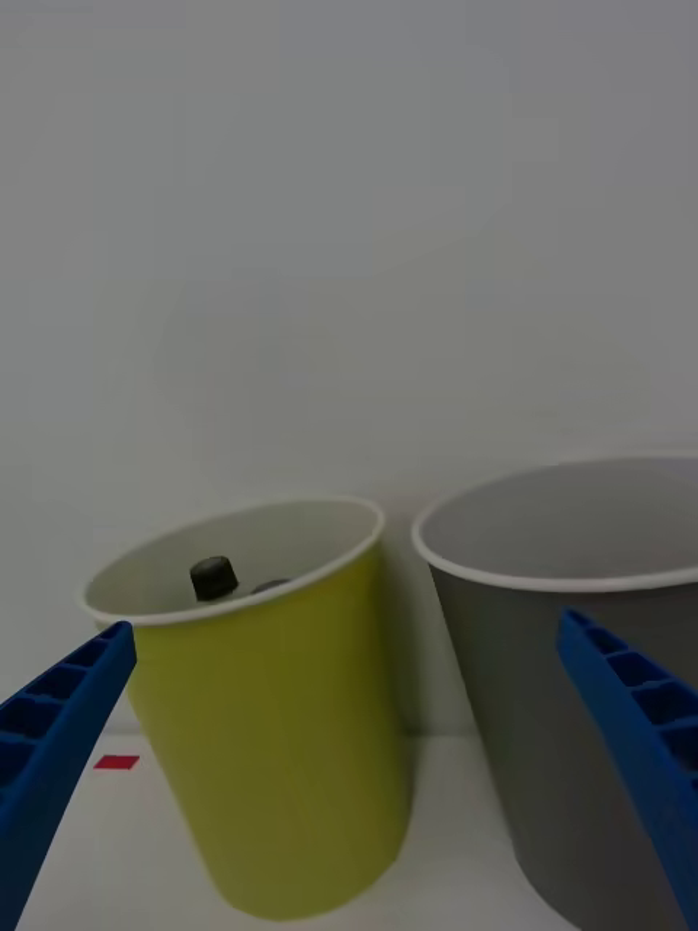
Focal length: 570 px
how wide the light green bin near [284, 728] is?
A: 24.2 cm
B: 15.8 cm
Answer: B
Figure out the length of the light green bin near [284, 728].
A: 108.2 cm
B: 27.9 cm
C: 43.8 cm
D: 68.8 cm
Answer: B
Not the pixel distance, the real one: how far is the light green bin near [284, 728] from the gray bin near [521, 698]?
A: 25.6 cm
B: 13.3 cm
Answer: B
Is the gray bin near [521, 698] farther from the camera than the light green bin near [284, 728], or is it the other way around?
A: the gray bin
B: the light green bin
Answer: B
